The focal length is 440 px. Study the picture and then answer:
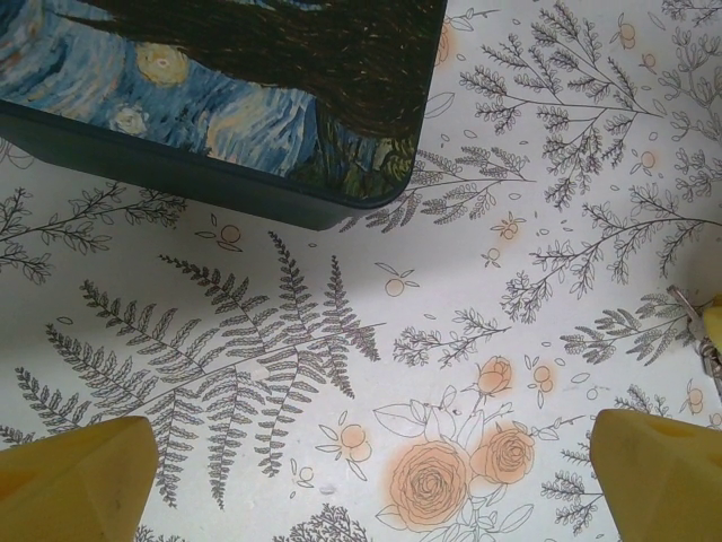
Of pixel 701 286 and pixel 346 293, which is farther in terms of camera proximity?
pixel 701 286

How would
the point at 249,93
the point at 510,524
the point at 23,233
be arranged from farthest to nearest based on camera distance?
the point at 510,524 → the point at 23,233 → the point at 249,93

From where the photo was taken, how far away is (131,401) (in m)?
0.167

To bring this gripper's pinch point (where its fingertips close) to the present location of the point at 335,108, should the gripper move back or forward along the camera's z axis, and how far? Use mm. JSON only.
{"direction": "forward", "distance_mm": 20}

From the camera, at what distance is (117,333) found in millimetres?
166

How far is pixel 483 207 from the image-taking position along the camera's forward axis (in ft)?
0.684

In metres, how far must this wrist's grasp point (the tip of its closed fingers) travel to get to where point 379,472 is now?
0.112

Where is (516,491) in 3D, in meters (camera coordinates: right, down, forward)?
(0.073, 0.105, 0.209)

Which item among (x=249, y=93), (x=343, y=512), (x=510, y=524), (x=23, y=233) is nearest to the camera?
(x=249, y=93)

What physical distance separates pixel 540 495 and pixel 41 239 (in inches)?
9.61

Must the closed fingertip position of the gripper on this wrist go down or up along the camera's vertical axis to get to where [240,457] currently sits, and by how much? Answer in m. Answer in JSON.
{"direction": "down", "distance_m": 0.041}

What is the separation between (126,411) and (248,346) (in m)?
0.051

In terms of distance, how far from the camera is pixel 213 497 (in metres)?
0.174

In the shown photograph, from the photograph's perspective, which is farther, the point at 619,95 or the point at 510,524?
the point at 619,95

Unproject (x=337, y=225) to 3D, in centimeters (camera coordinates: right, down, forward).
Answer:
(-1.2, -2.0, 19.0)

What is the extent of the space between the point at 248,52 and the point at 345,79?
25mm

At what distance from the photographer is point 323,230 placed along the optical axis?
18.8 cm

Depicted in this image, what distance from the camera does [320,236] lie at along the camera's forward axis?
0.188m

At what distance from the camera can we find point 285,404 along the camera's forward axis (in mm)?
182

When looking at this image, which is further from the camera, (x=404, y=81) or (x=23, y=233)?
(x=23, y=233)

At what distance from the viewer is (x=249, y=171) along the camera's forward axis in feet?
0.356

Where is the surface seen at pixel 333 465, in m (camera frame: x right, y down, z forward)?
(-0.013, 0.083, 0.187)

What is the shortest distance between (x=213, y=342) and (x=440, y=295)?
0.100 m

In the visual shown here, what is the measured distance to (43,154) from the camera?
143mm

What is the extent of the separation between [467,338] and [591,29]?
0.175 metres

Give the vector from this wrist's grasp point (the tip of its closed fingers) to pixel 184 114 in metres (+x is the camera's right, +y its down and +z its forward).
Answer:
(-0.045, -0.072, 0.010)

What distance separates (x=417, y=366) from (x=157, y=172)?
0.430 ft
